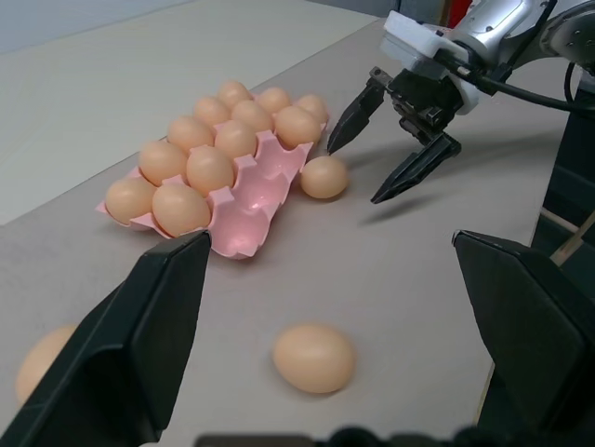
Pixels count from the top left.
The camera depth at the spot at (376,274) is 27.0 centimeters.
The z-distance from the camera to the spot at (204,134) is 34.2 centimeters.
In terms of distance to the camera, between the spot at (199,202) and the spot at (268,150) the larger belongs to the spot at (268,150).
The estimated distance from the spot at (199,202) to the spot at (279,277) is 8.3 centimeters.
The distance from the camera to the spot at (279,277) comes out to 26.7 centimeters.
Of the spot at (538,268) and the spot at (234,304), the more remote from the camera is the spot at (234,304).
